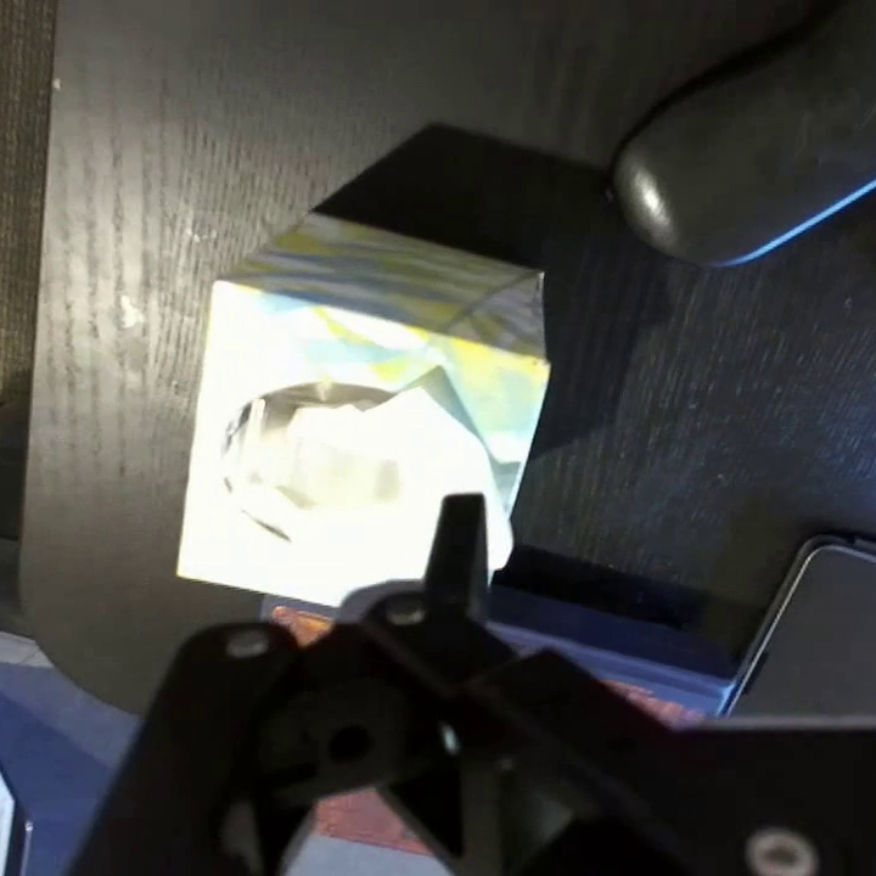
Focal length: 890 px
Looking at the picture, what's the actual width of the tissue box seen at (374, 378)? (Unit: millimetres) Just the number.
Answer: 111
Who is nearer to the camera, the tissue box seen at (374, 378) or the black mouse seen at (763, 150)?
Answer: tissue box
